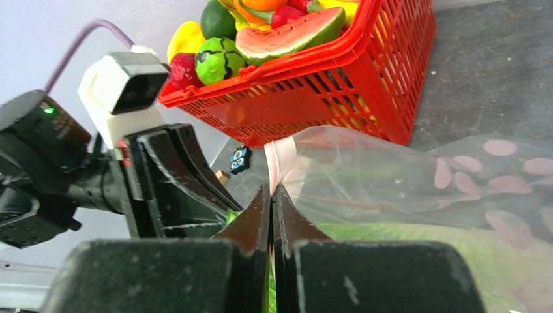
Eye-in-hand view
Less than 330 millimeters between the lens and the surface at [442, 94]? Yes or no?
No

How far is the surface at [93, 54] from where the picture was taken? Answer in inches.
24.7 inches

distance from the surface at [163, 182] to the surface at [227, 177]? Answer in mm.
470 millimeters

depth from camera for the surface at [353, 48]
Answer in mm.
261 millimeters

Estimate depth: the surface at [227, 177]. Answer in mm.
688 millimeters

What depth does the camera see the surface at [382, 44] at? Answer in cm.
32.1 centimeters

